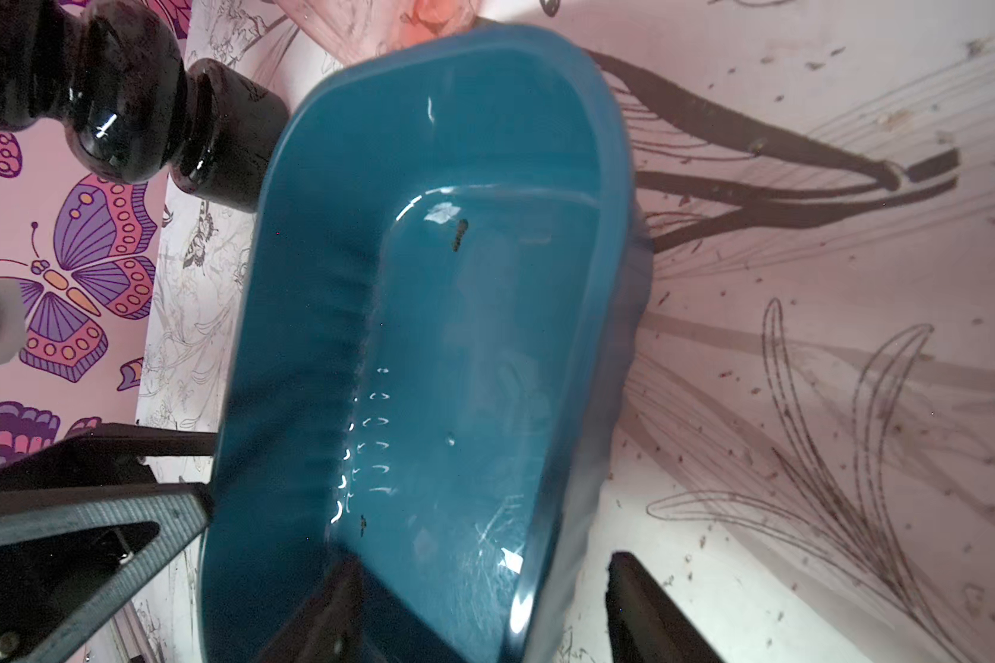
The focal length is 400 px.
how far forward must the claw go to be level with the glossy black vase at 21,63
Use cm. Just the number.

18.0

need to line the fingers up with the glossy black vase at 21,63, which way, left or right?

left

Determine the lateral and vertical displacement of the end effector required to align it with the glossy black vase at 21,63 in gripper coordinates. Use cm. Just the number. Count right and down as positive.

-23.9, -11.8

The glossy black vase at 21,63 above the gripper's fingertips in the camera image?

yes

